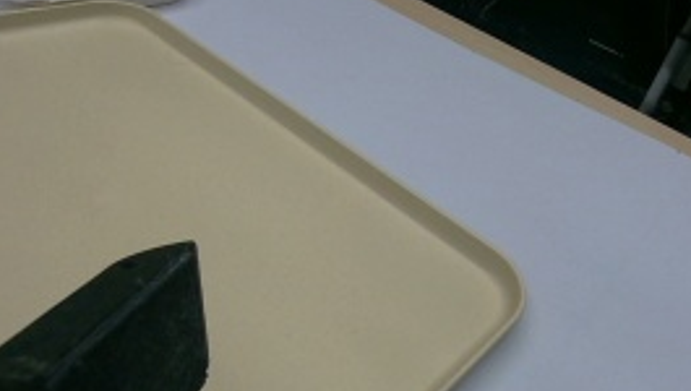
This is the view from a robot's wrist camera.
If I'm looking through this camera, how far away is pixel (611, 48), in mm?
1795
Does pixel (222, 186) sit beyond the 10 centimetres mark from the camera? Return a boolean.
true
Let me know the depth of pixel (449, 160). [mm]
367
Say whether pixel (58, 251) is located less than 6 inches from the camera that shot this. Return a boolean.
false
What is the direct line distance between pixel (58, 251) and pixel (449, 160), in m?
0.224
